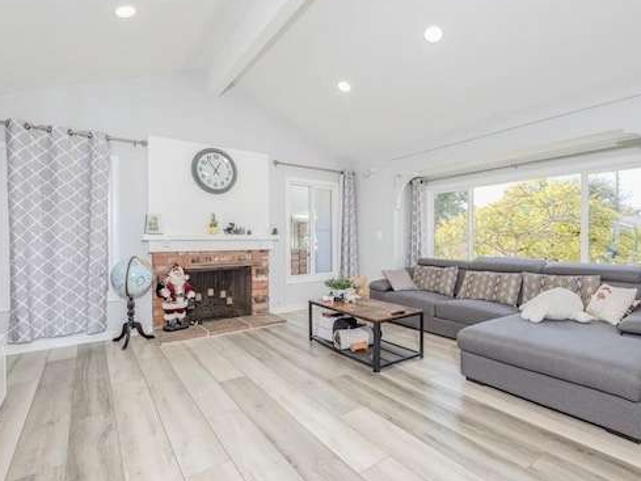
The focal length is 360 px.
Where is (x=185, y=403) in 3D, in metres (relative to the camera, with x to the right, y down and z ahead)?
(-0.93, 1.12, 2.46)

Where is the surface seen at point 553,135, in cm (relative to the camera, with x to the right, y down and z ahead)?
(232, -104, 357)

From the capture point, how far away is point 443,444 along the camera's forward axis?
197 centimetres

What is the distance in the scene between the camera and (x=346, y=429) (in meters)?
2.13

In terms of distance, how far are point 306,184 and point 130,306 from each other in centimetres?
301

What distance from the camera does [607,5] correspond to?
247 cm

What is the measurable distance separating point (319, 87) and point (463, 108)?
66.6 inches

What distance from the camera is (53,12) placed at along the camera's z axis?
2.45 meters

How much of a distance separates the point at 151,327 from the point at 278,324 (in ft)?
4.94

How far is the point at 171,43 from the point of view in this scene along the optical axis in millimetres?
3562

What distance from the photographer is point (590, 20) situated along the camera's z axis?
2.60 metres

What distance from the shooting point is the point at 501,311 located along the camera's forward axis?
3642mm

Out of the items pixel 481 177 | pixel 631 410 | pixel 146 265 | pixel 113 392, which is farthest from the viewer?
pixel 481 177

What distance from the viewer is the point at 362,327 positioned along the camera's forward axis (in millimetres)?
3690

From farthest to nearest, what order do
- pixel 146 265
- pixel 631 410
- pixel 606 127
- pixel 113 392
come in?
pixel 146 265, pixel 606 127, pixel 113 392, pixel 631 410

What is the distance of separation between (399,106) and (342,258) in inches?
102

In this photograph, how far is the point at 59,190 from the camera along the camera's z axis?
3617 millimetres

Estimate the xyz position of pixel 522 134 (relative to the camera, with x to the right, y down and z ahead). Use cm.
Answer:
(214, -112, 380)

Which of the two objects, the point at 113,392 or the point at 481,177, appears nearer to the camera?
the point at 113,392

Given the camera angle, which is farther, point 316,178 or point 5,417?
point 316,178

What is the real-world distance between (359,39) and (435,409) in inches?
127

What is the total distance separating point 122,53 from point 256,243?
2.58 meters

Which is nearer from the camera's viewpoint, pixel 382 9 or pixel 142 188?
pixel 382 9
